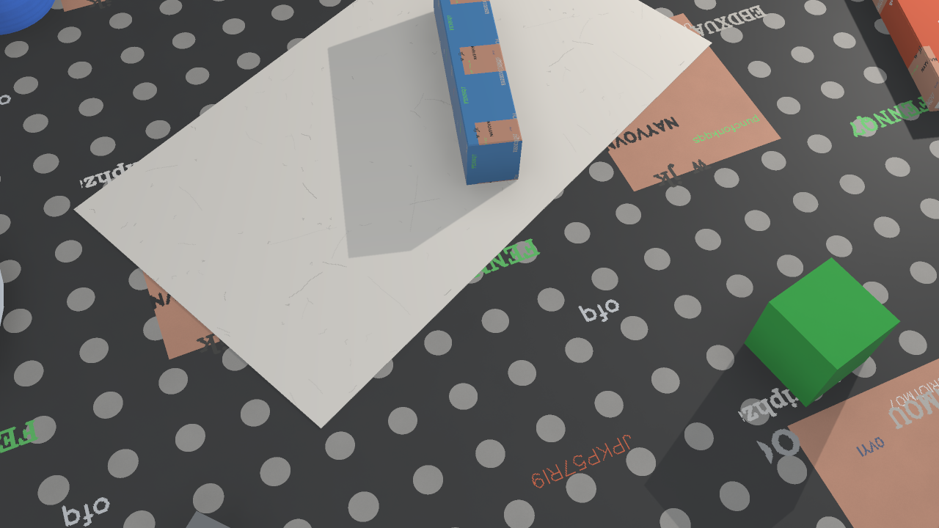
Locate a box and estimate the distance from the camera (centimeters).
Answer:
(479, 91), 66.1 centimeters

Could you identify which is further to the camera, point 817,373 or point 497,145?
point 497,145

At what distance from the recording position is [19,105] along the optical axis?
706 mm

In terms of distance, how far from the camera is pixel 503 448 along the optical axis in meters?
0.57

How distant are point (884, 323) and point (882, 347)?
0.06 meters

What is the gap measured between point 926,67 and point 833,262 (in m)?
0.24

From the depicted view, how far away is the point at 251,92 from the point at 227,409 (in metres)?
0.26

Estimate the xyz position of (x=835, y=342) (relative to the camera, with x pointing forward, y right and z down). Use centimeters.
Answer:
(55.1, 21.7, 4.7)

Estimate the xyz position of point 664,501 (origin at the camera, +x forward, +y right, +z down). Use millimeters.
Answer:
(555, 116, 142)

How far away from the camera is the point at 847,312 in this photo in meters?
0.56

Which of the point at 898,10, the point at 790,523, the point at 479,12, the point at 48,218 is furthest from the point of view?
the point at 898,10

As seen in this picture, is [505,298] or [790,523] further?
[505,298]

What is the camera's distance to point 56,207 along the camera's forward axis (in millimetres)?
657

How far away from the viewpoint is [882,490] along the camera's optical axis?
1.841 feet

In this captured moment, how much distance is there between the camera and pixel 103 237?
64.5 centimetres

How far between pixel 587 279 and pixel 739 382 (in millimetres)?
120

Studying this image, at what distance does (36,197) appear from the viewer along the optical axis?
2.171ft

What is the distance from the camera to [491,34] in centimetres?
69.1
